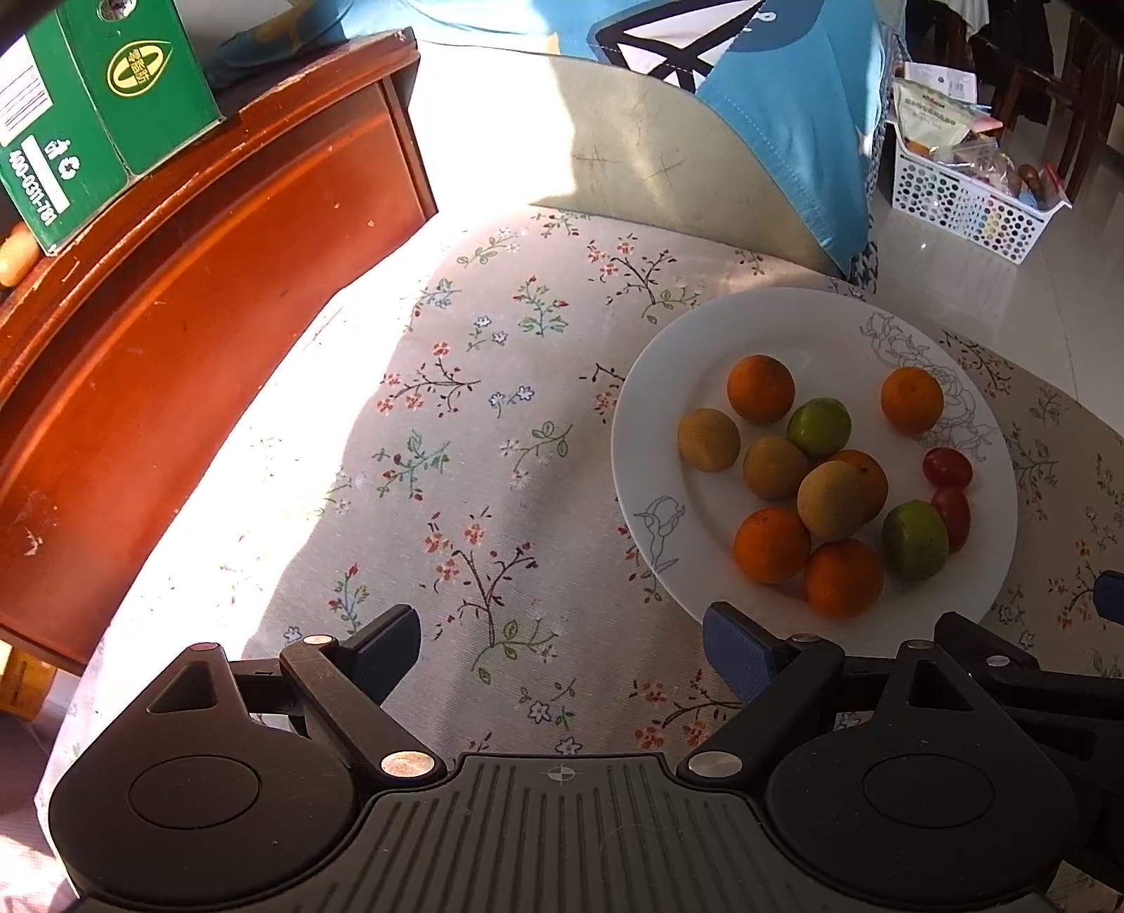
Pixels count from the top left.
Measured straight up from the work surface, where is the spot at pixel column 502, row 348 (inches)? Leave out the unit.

0.0

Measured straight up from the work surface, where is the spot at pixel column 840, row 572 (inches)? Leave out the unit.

1.2

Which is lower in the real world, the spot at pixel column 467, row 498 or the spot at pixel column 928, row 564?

spot at pixel column 467, row 498

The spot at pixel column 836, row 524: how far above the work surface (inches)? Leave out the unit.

1.5

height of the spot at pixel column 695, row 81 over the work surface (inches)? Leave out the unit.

4.5

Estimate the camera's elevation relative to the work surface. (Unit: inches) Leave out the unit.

8.2

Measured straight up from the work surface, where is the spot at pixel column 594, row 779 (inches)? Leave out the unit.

5.5

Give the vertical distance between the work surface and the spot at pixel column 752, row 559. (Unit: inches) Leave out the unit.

0.9

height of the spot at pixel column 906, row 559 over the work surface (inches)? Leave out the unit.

0.9

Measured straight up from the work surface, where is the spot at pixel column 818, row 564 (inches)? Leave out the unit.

1.1

